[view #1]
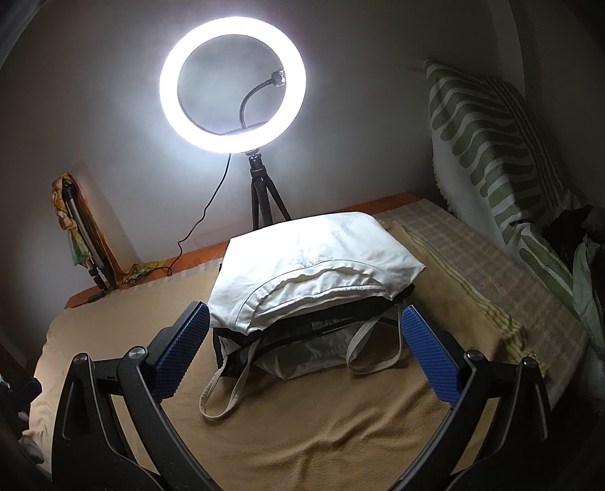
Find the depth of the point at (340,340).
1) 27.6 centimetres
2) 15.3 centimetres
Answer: 1) 27.6 centimetres
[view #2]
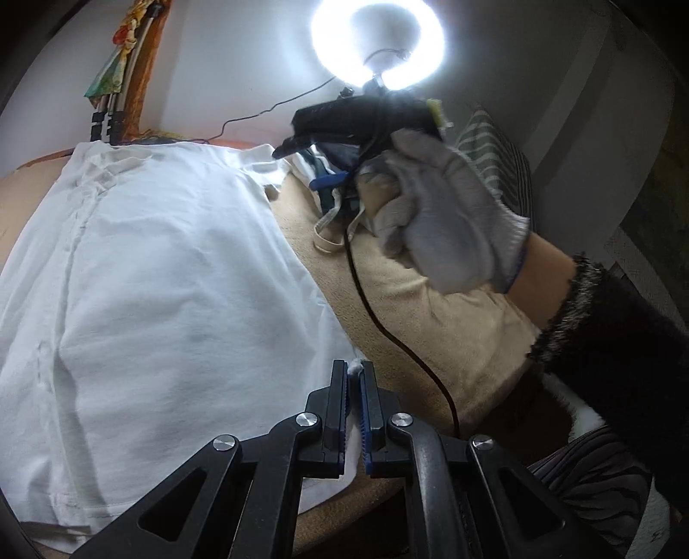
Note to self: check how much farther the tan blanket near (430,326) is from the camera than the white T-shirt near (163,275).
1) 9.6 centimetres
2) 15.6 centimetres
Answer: 1) 9.6 centimetres
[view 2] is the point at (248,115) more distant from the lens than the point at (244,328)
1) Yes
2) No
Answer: 1) Yes
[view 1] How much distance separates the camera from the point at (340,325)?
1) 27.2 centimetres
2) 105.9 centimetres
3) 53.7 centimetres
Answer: 1) 27.2 centimetres
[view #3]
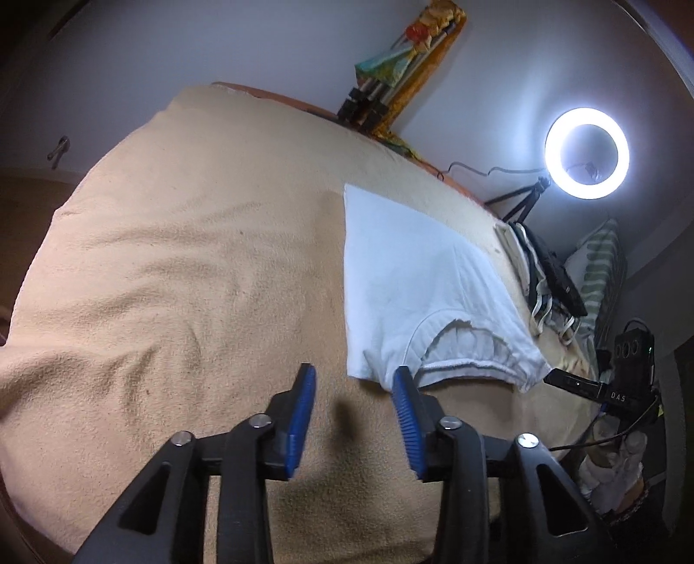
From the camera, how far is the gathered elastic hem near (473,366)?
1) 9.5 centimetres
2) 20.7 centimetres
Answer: 2) 20.7 centimetres
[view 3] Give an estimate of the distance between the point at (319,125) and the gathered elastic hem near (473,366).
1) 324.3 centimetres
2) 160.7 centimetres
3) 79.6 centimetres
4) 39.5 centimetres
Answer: 4) 39.5 centimetres
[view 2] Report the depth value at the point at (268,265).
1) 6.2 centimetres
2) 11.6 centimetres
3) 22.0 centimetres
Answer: 3) 22.0 centimetres
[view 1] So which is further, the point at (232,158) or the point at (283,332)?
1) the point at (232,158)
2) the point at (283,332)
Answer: 1) the point at (232,158)
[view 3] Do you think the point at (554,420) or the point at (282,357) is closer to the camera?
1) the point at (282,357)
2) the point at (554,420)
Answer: 1) the point at (282,357)
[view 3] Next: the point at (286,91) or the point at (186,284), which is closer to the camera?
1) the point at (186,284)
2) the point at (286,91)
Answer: 1) the point at (186,284)
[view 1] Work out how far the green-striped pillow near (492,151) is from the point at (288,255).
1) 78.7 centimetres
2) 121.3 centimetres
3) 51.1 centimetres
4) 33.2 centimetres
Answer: 3) 51.1 centimetres
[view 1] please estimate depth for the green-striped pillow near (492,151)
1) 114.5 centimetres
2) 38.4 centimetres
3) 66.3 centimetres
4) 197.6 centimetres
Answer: 2) 38.4 centimetres
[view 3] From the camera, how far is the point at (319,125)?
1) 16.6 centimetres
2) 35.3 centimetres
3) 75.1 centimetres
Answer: 2) 35.3 centimetres
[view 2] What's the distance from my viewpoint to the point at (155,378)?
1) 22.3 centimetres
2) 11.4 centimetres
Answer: 2) 11.4 centimetres
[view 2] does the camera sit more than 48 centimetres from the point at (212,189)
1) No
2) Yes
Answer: 1) No
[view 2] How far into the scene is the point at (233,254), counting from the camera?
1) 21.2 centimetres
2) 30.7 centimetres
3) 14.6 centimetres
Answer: 1) 21.2 centimetres
